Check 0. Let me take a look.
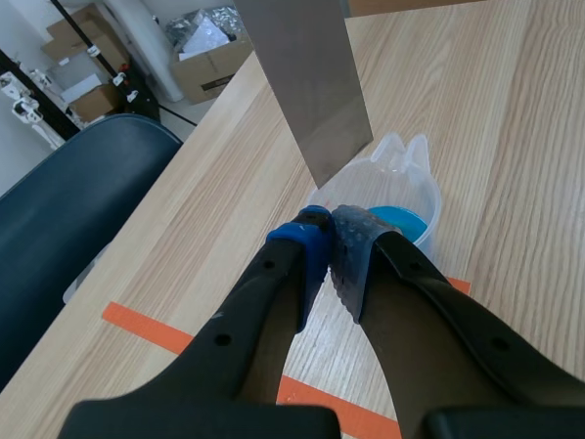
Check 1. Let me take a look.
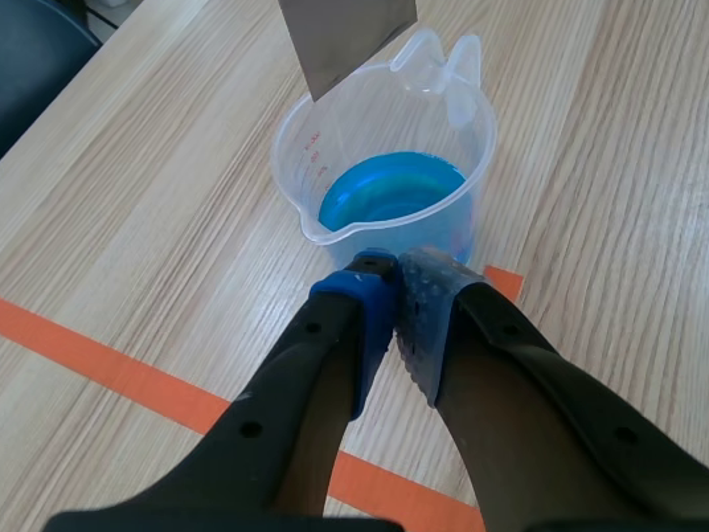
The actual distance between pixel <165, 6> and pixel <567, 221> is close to 41.1 cm.
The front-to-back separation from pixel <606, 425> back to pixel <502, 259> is 20.4 cm.
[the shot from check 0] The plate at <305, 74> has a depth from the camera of 17.6 cm.
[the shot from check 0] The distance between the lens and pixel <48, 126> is 153.3 cm.
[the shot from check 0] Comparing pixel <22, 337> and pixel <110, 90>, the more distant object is pixel <110, 90>.
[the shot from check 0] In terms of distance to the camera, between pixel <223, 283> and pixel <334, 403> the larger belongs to pixel <223, 283>.
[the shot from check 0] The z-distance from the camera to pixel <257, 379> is 7.0 cm.
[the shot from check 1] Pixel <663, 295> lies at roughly 24.6 cm from the camera.
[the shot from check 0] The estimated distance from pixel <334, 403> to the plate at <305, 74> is 22.2 cm.
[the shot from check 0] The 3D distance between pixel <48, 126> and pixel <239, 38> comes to 99.8 cm.
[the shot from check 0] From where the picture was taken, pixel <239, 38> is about 197.7 cm away.
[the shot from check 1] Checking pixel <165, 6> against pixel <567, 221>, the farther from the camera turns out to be pixel <165, 6>.
